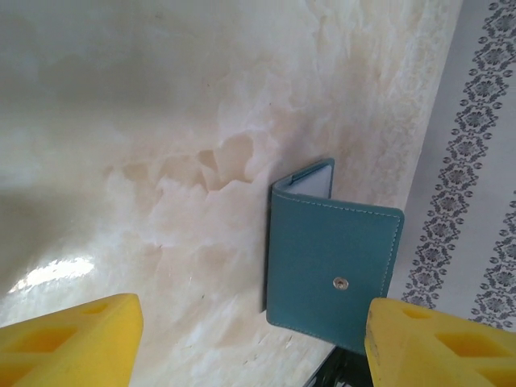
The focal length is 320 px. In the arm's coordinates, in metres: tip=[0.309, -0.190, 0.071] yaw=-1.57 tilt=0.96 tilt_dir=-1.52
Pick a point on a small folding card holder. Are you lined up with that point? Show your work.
Small folding card holder: pixel (334, 270)
Where the gripper would land, going straight down: (134, 248)
Offset right in the image ~ 0.096 m
Offset up in the image ~ -0.048 m
Image right, in the arm's axes = (cos(yaw), sin(yaw)) = (cos(-1.57), sin(-1.57)) = (0.001, -1.000)
Image up, in the arm's axes = (-sin(yaw), cos(yaw)) = (1.000, 0.001)
Move = offset right * image right + offset up * image up = 0.096 * (0.001, -1.000) + (-0.048) * (1.000, 0.001) = (-0.048, -0.096) m
Goal = tip + move = (0.309, -0.190) + (-0.048, -0.096) = (0.261, -0.286) m
Length of the move = sqrt((-0.048)**2 + (-0.096)**2) = 0.107 m
Lined up (within 0.02 m)? 0.107 >= 0.02, so no
